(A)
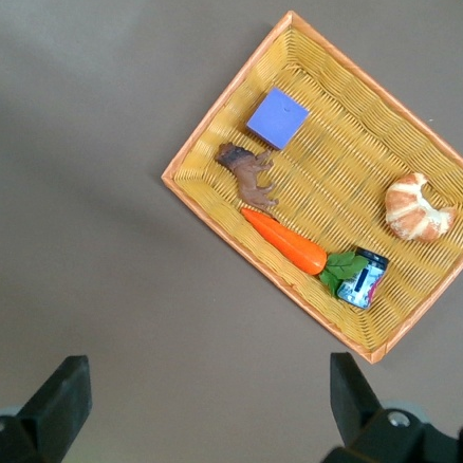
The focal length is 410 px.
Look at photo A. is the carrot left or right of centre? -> right
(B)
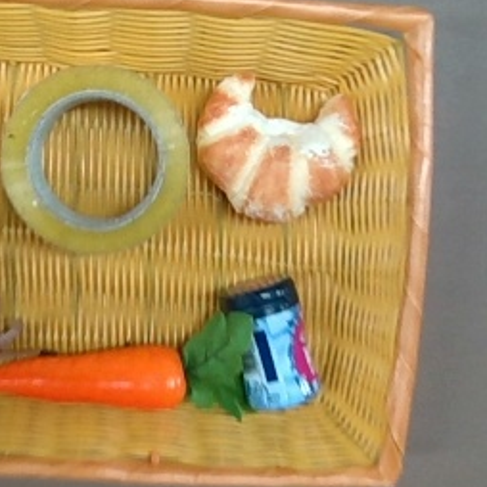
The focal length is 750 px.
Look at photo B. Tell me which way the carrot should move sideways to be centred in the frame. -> right
